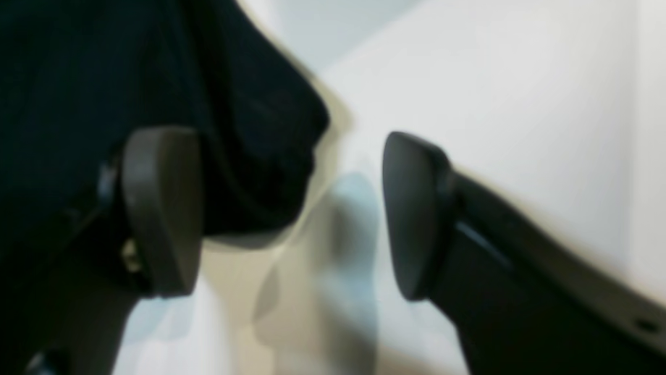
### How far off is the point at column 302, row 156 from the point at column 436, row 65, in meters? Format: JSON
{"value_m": 0.06}

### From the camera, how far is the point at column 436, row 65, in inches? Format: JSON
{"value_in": 5}

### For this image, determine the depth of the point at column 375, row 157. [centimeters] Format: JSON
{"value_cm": 13}

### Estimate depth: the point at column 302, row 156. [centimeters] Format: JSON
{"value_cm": 12}

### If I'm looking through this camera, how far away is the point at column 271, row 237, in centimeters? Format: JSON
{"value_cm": 12}

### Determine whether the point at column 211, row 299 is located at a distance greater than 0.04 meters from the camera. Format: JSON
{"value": true}

